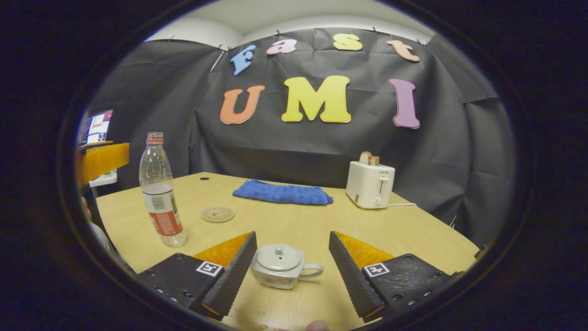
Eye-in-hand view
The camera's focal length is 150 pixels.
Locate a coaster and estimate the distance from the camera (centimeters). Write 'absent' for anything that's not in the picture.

(217, 214), 33 centimeters

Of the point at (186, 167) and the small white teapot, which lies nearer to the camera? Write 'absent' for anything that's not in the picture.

The small white teapot.

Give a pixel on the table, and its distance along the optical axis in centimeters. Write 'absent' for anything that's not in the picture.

(294, 222), 35 centimeters

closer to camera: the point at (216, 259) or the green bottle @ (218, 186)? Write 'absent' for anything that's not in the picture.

absent

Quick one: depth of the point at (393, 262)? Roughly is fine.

~6 centimeters.

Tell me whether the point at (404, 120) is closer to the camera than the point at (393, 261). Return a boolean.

False

